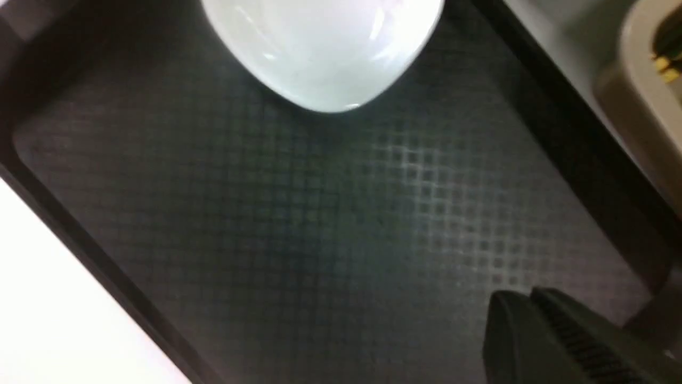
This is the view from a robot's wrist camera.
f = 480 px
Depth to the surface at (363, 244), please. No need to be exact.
29 centimetres.
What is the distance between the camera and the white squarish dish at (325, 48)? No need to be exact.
29 centimetres.
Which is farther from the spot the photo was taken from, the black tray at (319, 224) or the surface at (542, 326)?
The black tray at (319, 224).
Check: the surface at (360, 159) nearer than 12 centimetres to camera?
No.
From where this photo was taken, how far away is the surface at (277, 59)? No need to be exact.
28 centimetres.
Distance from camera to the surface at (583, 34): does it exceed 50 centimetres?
No.
